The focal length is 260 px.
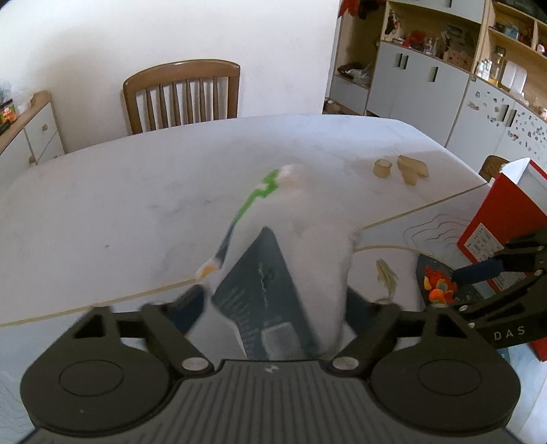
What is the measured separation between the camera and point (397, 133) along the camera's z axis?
1.586ft

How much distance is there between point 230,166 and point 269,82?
96.2 centimetres

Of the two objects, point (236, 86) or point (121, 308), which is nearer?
point (121, 308)

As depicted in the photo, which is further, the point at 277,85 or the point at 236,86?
the point at 277,85

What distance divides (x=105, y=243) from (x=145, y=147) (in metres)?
0.191

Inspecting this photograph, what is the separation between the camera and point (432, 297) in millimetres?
193

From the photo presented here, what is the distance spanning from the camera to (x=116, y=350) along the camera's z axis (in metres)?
0.057

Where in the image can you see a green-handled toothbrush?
[254,195]

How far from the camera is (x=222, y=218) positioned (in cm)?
25.8

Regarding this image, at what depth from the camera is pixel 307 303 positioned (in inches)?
3.65

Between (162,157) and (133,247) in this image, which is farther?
(162,157)

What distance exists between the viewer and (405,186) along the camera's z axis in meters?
0.333

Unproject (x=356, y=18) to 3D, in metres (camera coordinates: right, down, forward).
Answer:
(0.996, -2.450, 2.131)

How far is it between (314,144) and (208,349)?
1.097 feet

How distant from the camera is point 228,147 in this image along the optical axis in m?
0.360

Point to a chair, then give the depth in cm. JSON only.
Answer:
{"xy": [182, 74], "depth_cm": 81.9}

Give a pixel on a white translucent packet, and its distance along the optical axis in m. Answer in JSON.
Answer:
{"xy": [307, 252], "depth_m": 0.092}

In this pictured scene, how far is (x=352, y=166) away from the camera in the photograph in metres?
0.353

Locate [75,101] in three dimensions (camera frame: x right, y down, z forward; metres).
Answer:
(-0.789, -0.507, 0.707)

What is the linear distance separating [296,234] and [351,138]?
1.297 ft
